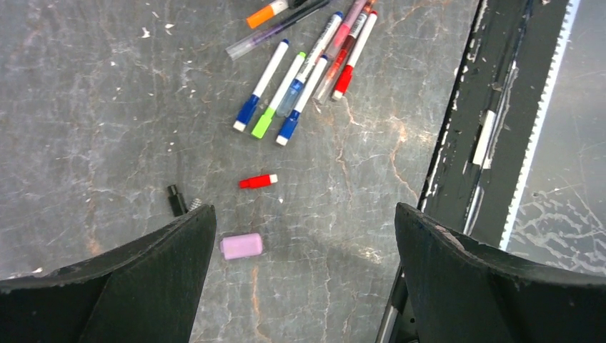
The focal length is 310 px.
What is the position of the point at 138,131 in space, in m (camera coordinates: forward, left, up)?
(0.323, 0.178, 0.043)

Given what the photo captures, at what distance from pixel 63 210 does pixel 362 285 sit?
0.33 meters

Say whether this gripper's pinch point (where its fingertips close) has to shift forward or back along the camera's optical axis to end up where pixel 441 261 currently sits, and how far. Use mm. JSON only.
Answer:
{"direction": "back", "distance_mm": 53}

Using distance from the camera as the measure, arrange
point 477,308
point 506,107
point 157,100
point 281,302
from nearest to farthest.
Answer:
1. point 477,308
2. point 157,100
3. point 281,302
4. point 506,107

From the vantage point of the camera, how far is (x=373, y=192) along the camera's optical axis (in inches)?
14.34

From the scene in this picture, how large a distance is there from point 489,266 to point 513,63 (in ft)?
1.35

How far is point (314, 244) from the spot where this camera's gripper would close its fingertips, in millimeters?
216

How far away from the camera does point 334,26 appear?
1.122ft

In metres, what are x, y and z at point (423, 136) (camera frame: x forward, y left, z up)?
(0.372, -0.139, 0.043)

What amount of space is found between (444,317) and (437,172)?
307 millimetres

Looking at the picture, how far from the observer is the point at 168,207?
0.33 m

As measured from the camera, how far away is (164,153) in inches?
12.89

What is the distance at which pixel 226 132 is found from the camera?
337 mm

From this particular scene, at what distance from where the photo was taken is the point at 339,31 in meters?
0.34

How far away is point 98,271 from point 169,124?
0.28 metres

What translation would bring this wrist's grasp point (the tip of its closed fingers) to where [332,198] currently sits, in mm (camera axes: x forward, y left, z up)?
(208, -31, -11)

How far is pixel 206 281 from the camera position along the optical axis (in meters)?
0.34

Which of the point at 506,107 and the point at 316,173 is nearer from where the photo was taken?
the point at 316,173

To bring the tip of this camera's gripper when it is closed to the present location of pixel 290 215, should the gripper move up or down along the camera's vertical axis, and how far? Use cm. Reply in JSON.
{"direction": "down", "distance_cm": 3.0}

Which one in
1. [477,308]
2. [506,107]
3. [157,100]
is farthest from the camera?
[506,107]

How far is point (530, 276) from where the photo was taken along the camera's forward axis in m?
0.07

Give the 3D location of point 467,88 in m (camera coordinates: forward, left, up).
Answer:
(0.379, -0.197, 0.104)

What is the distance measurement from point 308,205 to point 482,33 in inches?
11.94

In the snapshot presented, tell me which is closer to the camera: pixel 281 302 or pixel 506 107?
pixel 281 302

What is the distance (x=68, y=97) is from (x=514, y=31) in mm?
521

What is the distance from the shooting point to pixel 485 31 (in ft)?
1.25
